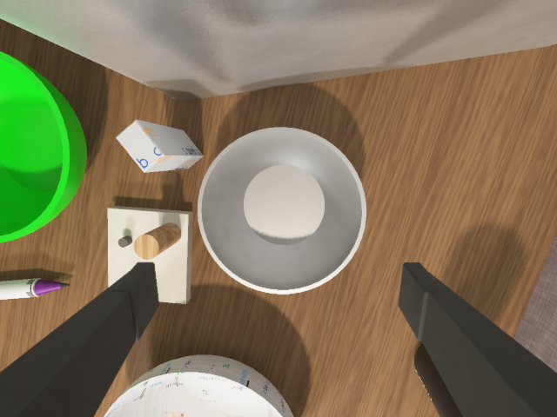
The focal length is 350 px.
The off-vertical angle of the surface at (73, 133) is 10°.
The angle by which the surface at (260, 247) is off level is 48°.
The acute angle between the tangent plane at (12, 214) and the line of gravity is 28°.
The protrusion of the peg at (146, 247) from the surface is 5 centimetres.
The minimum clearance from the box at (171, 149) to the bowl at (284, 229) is 2 centimetres.
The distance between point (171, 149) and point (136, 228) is 10 centimetres.
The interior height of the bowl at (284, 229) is 4 centimetres.
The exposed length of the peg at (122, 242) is 1 centimetre.
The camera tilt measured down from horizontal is 81°.
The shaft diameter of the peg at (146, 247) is 2 centimetres.
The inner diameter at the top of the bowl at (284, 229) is 11 centimetres.
